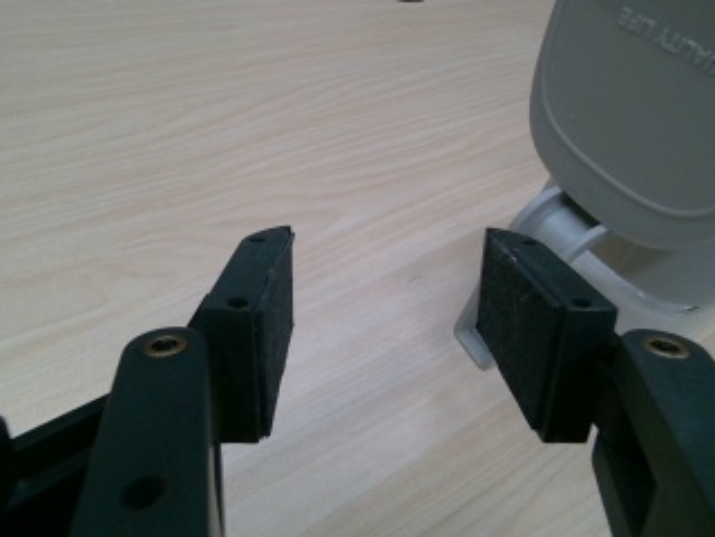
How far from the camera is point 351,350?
212 millimetres

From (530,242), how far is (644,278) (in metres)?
0.07

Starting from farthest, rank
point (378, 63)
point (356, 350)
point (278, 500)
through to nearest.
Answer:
point (378, 63) > point (356, 350) > point (278, 500)

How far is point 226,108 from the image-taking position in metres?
0.33

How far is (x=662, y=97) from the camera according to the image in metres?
0.12

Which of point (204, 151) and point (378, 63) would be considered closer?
point (204, 151)

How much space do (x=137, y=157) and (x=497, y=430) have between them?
24.2cm

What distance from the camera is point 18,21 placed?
1.229 feet

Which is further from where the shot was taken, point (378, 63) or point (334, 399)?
point (378, 63)

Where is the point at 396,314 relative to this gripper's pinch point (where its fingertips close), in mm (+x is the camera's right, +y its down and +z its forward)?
(8, 19, 117)

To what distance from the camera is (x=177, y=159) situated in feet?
0.94

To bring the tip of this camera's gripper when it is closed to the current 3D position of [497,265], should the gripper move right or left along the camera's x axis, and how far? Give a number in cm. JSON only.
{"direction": "right", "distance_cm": 2.2}

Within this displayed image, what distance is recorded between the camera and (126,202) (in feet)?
0.84

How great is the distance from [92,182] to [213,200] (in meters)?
0.07

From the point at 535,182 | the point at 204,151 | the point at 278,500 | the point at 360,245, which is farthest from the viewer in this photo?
the point at 535,182

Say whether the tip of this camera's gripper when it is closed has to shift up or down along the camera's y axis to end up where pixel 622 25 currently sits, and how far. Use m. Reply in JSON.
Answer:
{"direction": "up", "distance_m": 0.062}

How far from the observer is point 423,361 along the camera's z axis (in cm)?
21.3

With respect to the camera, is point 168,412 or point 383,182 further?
point 383,182

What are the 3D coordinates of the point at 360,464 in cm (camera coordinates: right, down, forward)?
(0.1, 7.2, 17.9)

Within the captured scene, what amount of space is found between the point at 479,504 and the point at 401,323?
0.269 ft

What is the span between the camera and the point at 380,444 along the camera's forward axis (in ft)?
0.61

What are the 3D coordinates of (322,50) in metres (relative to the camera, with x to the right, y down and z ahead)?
(-0.029, -0.183, 0.406)

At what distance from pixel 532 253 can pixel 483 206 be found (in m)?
0.20

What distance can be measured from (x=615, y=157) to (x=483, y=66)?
1.088ft

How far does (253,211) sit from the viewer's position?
26.3 cm

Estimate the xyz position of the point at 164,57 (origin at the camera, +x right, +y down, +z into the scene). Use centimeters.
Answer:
(-14.7, -16.0, 36.6)

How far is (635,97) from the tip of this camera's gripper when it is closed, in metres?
0.08
